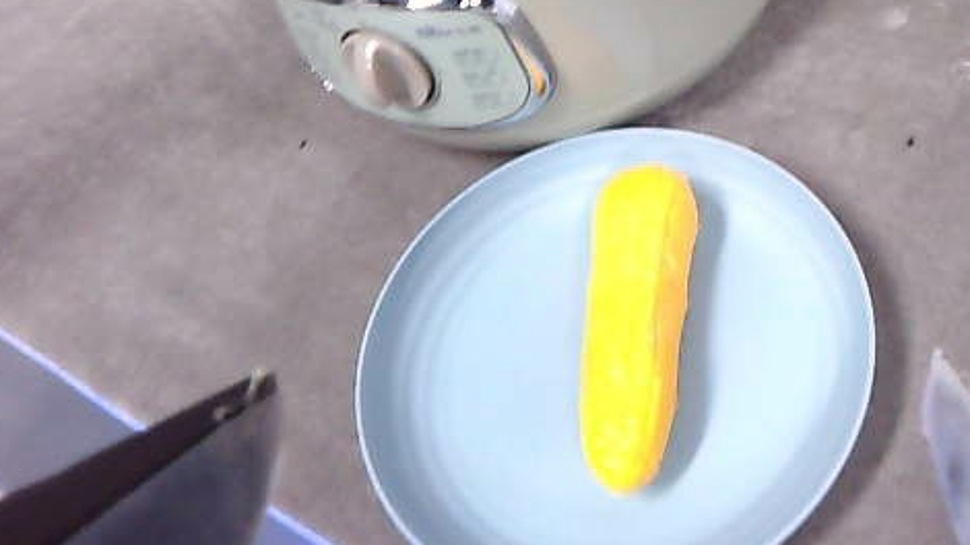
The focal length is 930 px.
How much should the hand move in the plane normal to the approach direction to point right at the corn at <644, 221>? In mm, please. 13mm right, then 61mm down.
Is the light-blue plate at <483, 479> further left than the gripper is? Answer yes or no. Yes.
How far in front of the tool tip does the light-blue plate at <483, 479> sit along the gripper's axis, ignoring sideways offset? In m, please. 0.183m.
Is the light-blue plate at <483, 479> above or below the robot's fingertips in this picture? Below.
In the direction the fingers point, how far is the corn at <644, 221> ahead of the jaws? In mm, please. 225mm.
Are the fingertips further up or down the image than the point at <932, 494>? Up.
